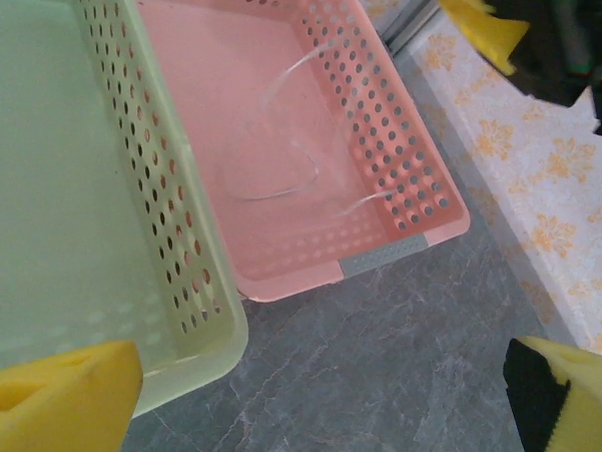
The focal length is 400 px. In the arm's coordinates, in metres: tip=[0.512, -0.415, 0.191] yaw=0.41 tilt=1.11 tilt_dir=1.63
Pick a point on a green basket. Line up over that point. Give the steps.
Green basket: at (112, 254)
Where the gripper would land: (202, 394)
Offset right in the picture ≈ -0.040 m
Offset up in the picture ≈ 0.082 m
Picture right, in the arm's axes = (cos(yaw), sin(yaw)) = (cos(0.41), sin(0.41)) = (0.917, 0.399)
Picture up, in the arm's axes = (-sin(yaw), cos(yaw)) = (-0.399, 0.917)
Move = offset right · picture right + offset up · picture up = -0.040 · (0.917, 0.399) + 0.082 · (-0.399, 0.917) = (-0.069, 0.059) m
Goal = tip + move = (0.512, -0.415) + (-0.069, 0.059) = (0.443, -0.356) m
Length of the move = √((-0.069)² + 0.059²) = 0.091 m
Lined up before moving (within 0.02 m)? 0.091 ≥ 0.02, so no
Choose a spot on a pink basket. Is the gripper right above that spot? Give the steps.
Pink basket: at (225, 31)
Where the gripper would land: (202, 394)
Offset right in the picture ≈ -0.003 m
Offset up in the picture ≈ 0.315 m
Picture right, in the arm's axes = (cos(yaw), sin(yaw)) = (cos(0.41), sin(0.41)) = (0.917, 0.399)
Picture up, in the arm's axes = (-sin(yaw), cos(yaw)) = (-0.399, 0.917)
Move = offset right · picture right + offset up · picture up = -0.003 · (0.917, 0.399) + 0.315 · (-0.399, 0.917) = (-0.128, 0.288) m
Goal = tip + move = (0.512, -0.415) + (-0.128, 0.288) = (0.384, -0.127) m
Length of the move = √((-0.128)² + 0.288²) = 0.315 m
Lined up (within 0.02 m)? 0.315 ≥ 0.02, so no
